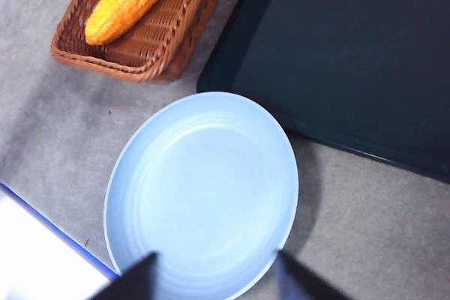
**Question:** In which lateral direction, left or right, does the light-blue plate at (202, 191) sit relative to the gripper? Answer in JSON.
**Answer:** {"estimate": "left"}

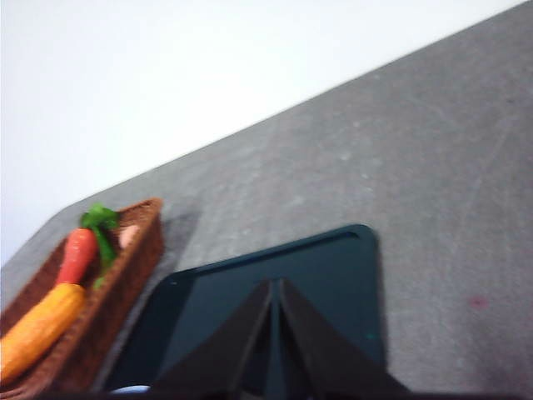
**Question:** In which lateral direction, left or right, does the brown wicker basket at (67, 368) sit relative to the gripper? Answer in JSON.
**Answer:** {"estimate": "left"}

